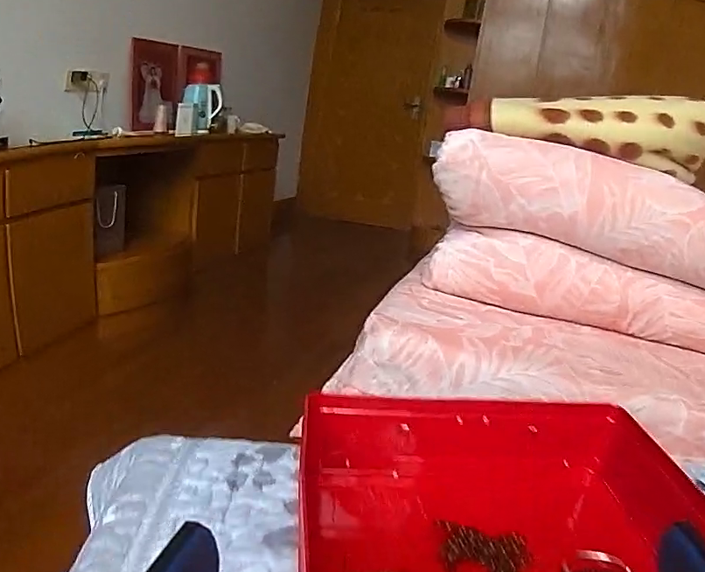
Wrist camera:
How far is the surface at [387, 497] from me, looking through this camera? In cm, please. 36.3cm
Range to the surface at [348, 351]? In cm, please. 186.1cm
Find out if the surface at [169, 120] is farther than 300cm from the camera no
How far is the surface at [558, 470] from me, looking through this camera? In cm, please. 39.8cm
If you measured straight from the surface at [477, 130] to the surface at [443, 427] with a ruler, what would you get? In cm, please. 72.2cm
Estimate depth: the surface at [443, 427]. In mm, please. 384mm
